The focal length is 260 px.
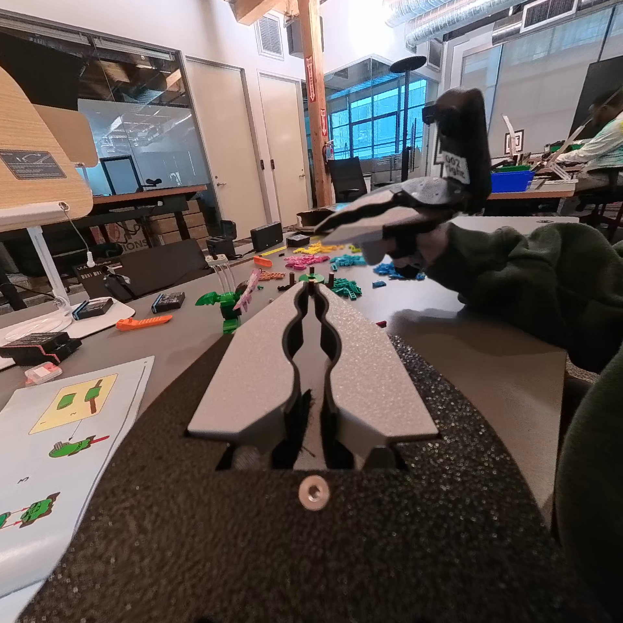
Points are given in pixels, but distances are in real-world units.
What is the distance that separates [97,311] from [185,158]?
417.3cm

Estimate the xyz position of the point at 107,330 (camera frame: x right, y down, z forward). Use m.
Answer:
(-0.295, 0.028, 0.378)

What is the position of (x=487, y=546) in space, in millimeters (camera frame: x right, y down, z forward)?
(29, 39, 43)

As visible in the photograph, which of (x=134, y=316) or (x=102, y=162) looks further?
(x=102, y=162)

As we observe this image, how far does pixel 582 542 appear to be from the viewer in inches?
4.61

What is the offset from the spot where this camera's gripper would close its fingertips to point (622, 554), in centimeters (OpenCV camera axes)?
(12.7, 11.4, -4.6)

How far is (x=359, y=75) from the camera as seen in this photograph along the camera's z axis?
15.661 ft

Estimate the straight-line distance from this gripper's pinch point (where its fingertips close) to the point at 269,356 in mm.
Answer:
74

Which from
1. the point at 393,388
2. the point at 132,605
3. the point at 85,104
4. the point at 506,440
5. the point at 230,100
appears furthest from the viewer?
the point at 230,100

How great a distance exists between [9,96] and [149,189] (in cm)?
214.0

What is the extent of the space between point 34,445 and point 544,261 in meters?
0.48

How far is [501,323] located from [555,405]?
0.13 m

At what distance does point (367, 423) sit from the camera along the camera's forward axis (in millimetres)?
66

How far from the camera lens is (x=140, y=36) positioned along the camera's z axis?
2981 millimetres

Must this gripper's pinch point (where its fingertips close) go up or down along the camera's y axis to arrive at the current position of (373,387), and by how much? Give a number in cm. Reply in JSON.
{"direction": "down", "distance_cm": 3.7}

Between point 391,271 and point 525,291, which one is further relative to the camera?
point 391,271

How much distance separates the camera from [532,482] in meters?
0.15

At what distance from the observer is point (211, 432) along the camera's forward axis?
64 millimetres

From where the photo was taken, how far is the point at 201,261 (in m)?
0.66

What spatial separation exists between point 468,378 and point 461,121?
22.4cm

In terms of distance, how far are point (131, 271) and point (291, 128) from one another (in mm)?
5360

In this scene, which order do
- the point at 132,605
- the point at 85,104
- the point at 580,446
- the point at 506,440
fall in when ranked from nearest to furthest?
the point at 132,605, the point at 580,446, the point at 506,440, the point at 85,104

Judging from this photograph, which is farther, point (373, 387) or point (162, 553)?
point (373, 387)

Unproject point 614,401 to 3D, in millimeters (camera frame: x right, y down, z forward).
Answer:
(153, 46, 133)

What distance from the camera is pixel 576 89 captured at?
4183 mm

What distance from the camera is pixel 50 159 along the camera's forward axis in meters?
0.41

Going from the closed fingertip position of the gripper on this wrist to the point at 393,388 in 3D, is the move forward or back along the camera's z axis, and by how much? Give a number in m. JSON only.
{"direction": "back", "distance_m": 0.077}
